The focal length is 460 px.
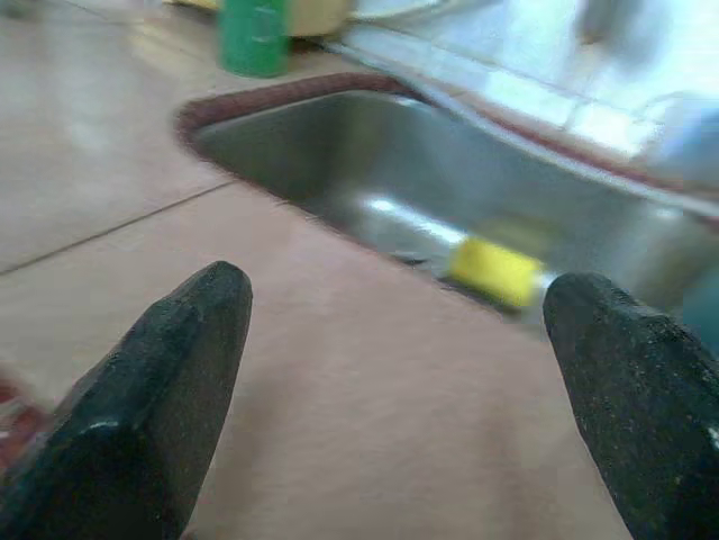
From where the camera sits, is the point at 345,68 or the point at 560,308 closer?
the point at 560,308

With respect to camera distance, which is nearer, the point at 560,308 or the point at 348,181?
the point at 560,308

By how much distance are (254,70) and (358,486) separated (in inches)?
14.93

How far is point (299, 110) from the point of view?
434 mm

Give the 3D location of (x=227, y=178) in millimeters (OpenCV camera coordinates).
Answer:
(-76, -48, 258)

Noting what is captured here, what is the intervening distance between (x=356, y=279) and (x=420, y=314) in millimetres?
34

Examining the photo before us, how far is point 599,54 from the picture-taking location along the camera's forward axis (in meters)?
0.489

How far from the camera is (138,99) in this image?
1.037 ft

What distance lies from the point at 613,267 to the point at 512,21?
29.7 centimetres

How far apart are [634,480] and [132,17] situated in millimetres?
581

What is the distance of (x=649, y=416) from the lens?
0.218ft

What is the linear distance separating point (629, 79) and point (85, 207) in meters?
0.529

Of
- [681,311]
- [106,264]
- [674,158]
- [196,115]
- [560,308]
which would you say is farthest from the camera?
[674,158]

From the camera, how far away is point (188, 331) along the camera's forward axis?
7.1cm

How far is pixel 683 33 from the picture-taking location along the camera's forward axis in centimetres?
45.1

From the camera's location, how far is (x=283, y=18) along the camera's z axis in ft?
1.309

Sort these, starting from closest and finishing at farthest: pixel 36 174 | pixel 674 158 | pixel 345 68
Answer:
pixel 36 174 < pixel 674 158 < pixel 345 68

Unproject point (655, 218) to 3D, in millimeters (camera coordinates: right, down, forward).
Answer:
(285, -43, 438)

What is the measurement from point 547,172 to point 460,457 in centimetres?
39.6

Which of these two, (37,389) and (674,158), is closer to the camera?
(37,389)

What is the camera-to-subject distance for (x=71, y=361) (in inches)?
5.64

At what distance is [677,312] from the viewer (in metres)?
0.399

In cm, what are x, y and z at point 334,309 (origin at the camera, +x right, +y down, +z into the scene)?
(-1.1, 2.0, 19.1)
